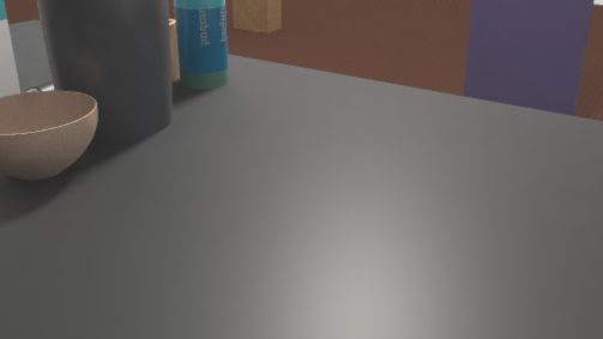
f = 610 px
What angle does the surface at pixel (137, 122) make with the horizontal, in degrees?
85
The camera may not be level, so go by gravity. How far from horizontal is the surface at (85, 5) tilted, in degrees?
90
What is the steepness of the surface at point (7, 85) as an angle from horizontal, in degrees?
90
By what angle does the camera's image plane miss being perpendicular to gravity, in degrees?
64
